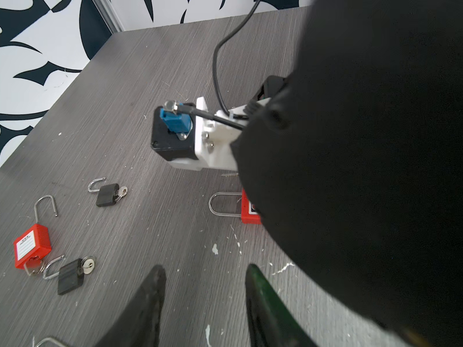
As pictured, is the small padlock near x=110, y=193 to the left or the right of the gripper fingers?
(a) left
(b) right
a
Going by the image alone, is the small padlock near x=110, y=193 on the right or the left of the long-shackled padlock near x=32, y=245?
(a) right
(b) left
a
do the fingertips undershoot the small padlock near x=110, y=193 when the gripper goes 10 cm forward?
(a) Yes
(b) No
a
